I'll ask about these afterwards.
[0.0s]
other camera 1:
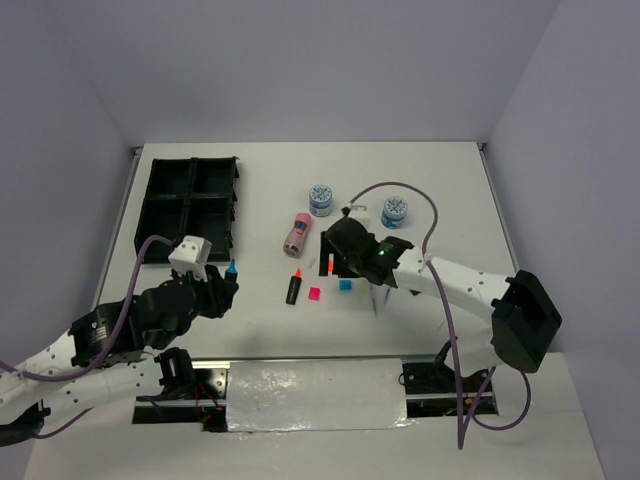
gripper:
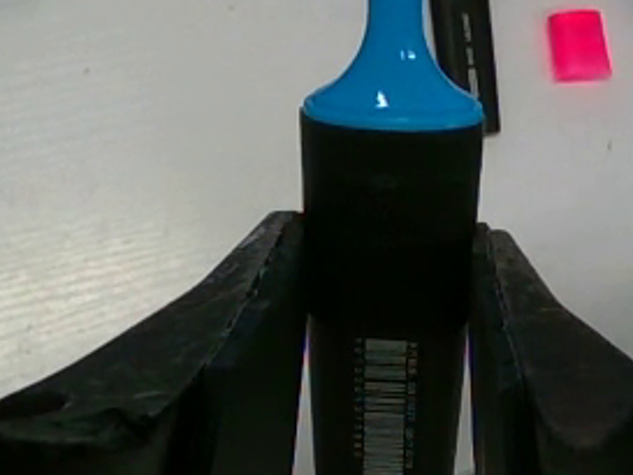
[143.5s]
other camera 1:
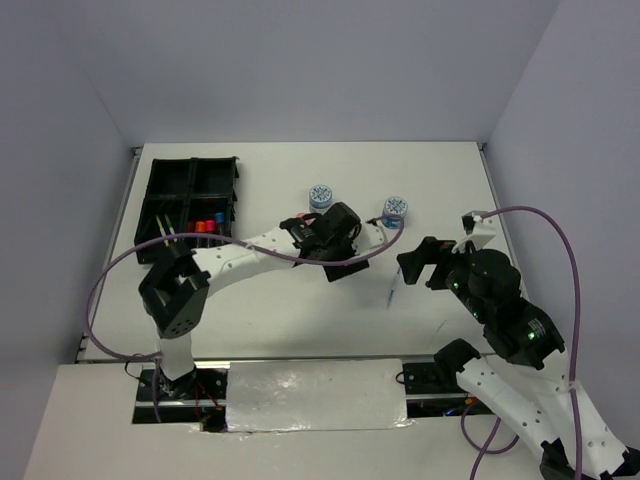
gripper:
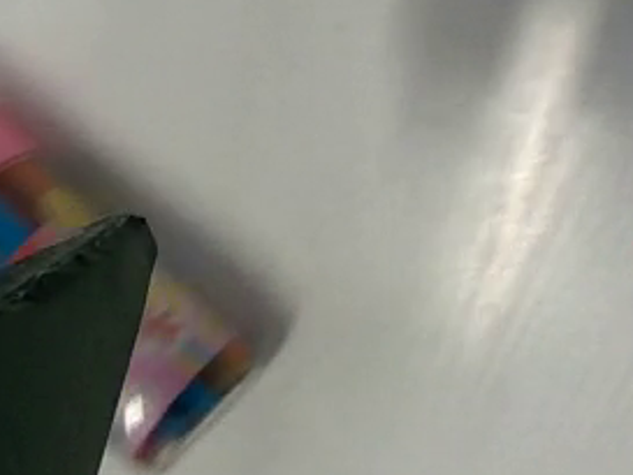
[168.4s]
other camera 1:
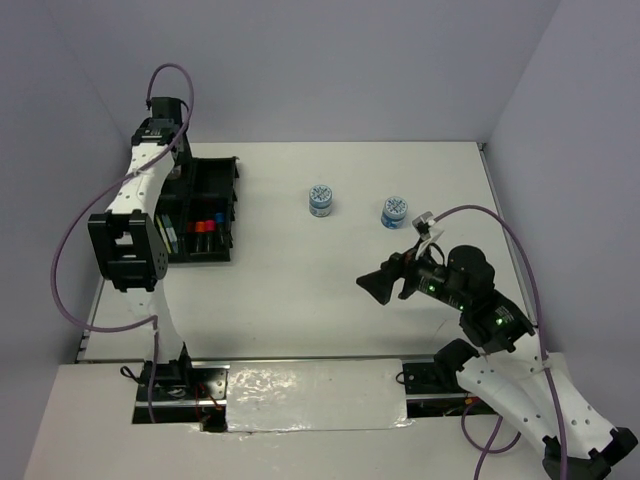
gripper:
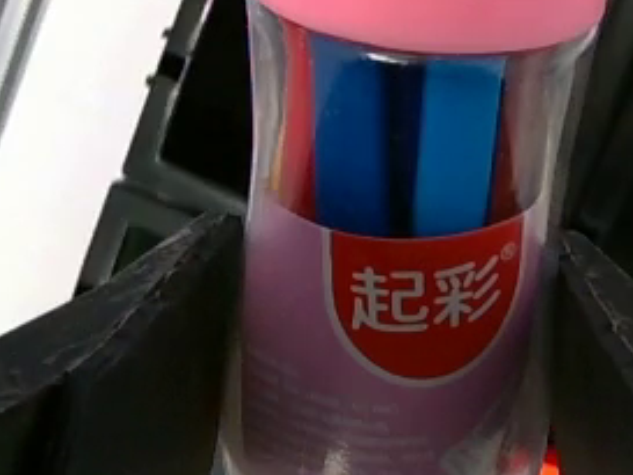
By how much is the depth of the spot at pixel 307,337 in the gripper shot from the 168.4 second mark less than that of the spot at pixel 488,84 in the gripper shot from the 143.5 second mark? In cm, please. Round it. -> 11
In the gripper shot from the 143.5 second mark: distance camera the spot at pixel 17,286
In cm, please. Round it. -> 12
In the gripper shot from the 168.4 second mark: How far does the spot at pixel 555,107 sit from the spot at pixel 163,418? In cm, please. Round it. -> 6
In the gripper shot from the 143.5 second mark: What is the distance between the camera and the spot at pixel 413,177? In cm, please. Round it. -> 25
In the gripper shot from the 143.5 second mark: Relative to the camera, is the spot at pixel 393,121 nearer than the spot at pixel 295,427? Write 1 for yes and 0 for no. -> 1
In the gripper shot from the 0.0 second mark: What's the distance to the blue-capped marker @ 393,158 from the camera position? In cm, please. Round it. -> 12
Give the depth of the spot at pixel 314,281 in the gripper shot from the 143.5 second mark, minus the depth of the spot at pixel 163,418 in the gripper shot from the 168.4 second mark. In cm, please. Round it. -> 16
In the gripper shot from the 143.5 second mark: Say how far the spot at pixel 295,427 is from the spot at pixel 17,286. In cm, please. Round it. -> 19
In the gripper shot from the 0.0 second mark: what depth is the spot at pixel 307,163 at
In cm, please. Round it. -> 13
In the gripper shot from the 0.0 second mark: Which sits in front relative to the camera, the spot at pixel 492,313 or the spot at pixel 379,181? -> spot at pixel 492,313
